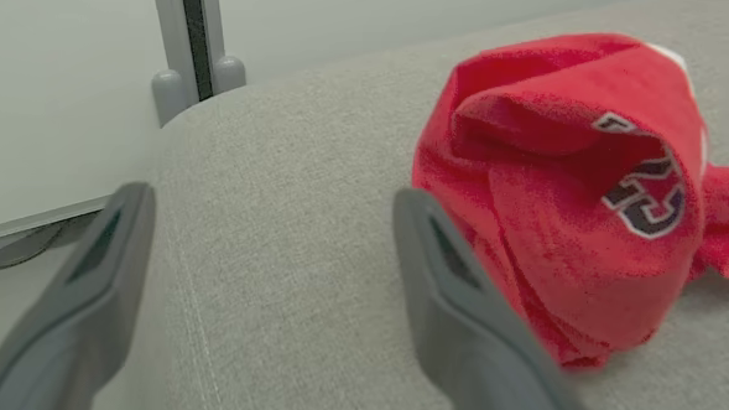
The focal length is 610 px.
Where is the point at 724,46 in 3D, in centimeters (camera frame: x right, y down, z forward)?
(25.8, -11.5, 46.2)

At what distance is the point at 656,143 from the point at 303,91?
29.9 cm

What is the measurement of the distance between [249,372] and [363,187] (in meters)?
0.123

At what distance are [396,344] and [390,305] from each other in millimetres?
21

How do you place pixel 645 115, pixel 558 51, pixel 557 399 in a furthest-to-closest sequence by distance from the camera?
pixel 558 51 > pixel 645 115 > pixel 557 399

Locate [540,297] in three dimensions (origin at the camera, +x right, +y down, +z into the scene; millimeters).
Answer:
(55, 29, 201)

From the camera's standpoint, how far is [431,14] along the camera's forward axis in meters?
0.841

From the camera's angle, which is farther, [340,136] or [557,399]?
[340,136]

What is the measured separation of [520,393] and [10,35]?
2.298 ft

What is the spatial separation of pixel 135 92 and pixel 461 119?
0.608m

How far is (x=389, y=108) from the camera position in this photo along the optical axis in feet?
1.349

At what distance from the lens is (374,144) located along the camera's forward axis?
1.231ft

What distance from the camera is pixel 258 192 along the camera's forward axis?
35.1 cm

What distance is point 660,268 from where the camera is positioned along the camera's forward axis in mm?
178

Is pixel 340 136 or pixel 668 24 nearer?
pixel 340 136

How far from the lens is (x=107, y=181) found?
76.6cm

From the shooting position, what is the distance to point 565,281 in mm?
192

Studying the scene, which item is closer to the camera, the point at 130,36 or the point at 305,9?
the point at 130,36

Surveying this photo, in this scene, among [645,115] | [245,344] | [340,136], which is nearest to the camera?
[645,115]

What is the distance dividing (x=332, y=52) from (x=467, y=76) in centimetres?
62.2

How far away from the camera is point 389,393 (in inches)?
9.78

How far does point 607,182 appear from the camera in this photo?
0.191m

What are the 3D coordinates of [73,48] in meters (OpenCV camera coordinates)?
(-0.333, -0.179, 0.647)
